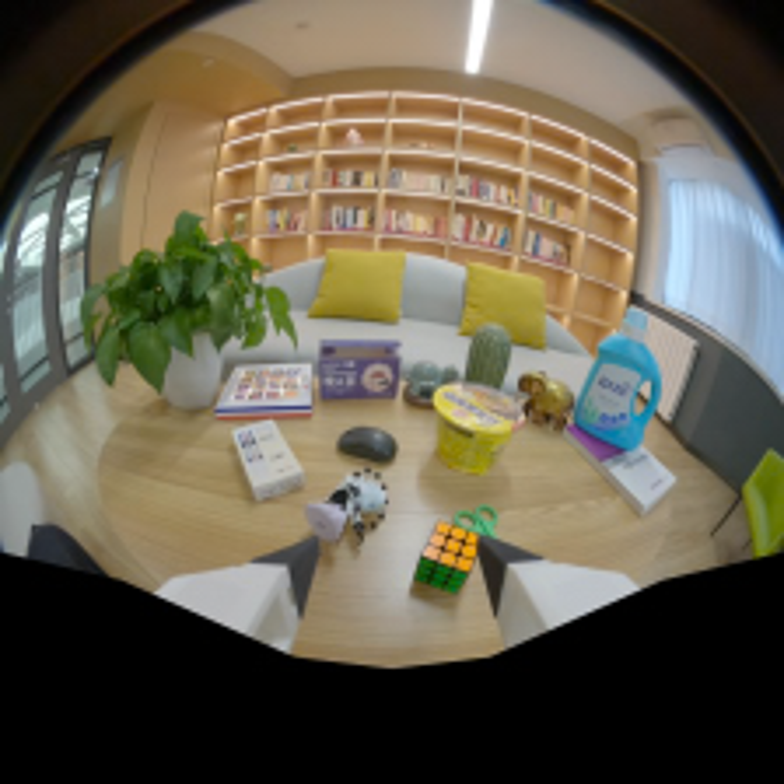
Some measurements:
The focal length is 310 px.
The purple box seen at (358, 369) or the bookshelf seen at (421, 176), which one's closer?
the purple box

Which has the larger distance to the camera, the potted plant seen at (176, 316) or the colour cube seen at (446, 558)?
the potted plant

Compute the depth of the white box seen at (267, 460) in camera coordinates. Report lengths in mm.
406 millimetres

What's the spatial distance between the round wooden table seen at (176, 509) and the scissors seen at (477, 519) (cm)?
41 centimetres

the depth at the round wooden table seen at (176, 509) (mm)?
320 millimetres

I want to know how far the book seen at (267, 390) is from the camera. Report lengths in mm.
582 millimetres

